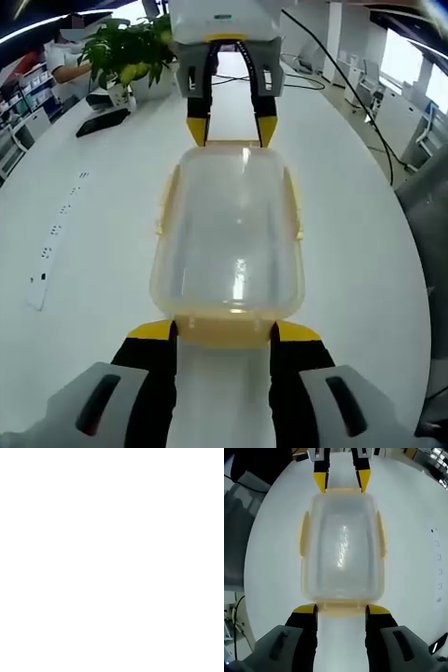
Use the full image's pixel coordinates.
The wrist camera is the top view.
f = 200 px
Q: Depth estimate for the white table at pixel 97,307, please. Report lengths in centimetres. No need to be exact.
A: ~18 centimetres
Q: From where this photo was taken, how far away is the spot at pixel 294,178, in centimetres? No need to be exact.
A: ~27 centimetres
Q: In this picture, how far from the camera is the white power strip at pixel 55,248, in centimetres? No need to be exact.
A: ~22 centimetres
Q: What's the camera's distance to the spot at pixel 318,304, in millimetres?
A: ~176 millimetres
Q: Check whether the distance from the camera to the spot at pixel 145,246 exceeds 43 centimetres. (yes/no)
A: no
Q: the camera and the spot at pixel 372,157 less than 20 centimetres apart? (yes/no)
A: no
